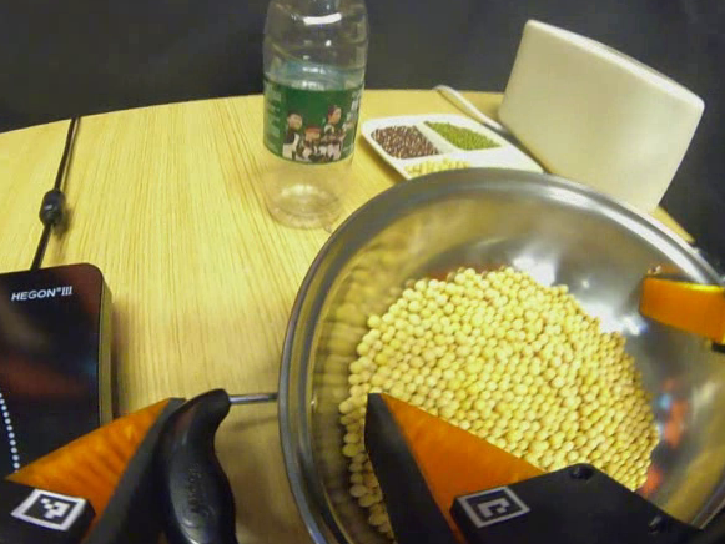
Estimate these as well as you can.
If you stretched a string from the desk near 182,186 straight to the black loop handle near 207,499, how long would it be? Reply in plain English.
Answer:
Straight line: 246 mm.
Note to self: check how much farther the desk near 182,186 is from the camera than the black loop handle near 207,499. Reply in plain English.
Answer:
Looks like 179 mm.
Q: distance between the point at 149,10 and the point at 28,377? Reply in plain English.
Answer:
The distance is about 463 mm.
